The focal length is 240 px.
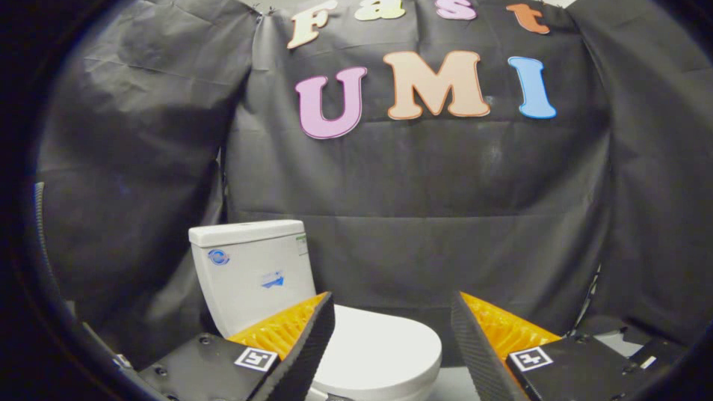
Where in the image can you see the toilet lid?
(383, 351)

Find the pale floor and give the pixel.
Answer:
(451,396)

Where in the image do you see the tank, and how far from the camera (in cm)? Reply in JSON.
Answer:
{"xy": [252, 272], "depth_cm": 53.4}

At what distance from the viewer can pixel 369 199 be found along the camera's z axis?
807mm

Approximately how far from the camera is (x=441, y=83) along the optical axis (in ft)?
2.26

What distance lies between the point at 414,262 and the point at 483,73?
78.0 centimetres

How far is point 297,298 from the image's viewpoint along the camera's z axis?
0.61 meters

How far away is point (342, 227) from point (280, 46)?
98.5 cm

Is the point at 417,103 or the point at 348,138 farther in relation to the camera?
the point at 348,138

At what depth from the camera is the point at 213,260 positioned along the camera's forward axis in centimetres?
47.0

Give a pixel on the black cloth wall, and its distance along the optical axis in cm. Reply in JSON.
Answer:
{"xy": [439, 209], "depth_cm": 74.3}

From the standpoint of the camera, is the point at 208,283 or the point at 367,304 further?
the point at 367,304

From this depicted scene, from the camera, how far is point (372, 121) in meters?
0.78

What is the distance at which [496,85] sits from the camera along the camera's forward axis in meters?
0.64

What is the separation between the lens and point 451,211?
0.73 m

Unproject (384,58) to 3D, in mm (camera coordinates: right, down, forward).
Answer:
(75, -579, 735)

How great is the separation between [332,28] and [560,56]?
0.96 m

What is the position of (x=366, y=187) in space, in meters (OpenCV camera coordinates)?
(0.032, -0.049, 0.808)

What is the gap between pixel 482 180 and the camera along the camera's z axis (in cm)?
69.5

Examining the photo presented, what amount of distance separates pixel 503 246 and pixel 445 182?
1.036ft

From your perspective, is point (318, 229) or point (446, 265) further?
point (318, 229)
